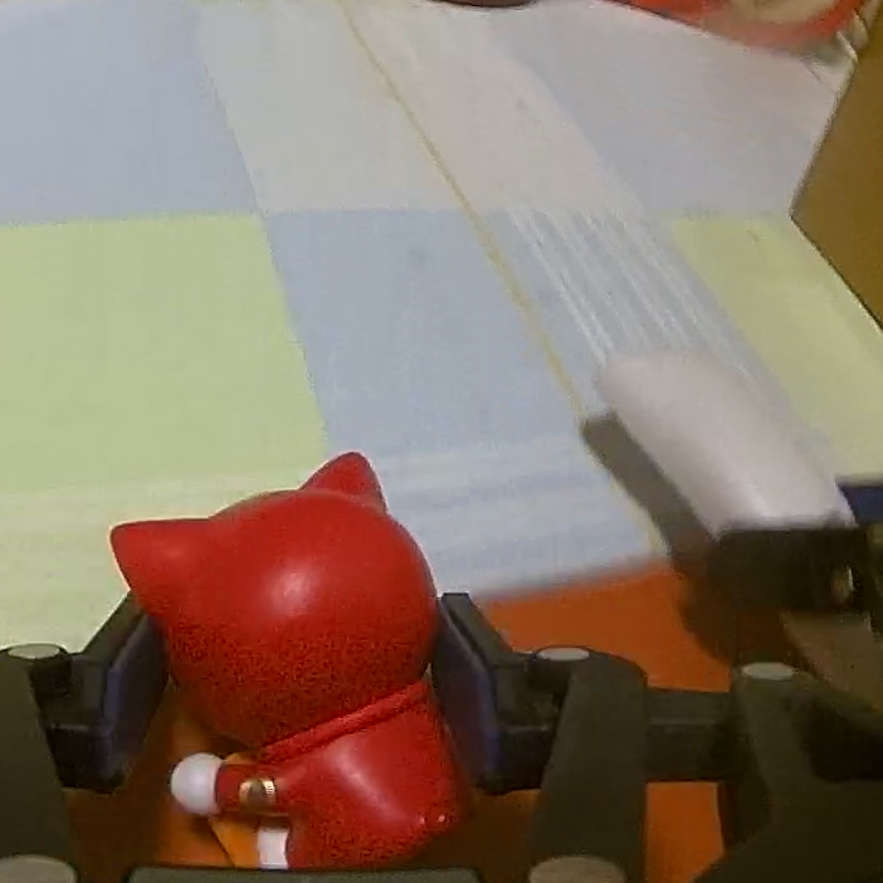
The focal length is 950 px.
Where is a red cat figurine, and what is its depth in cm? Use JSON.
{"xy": [297, 615], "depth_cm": 12.8}
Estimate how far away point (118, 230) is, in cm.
26.7
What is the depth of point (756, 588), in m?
0.173
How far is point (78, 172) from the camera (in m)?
0.285
